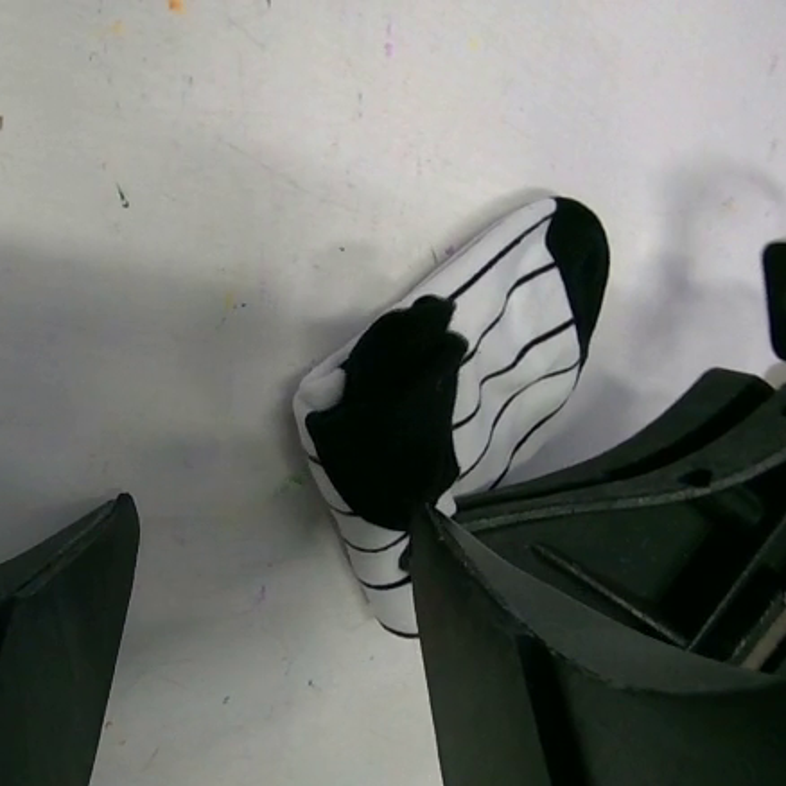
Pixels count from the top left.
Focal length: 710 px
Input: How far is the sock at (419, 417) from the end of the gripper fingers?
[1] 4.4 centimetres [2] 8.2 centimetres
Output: 1
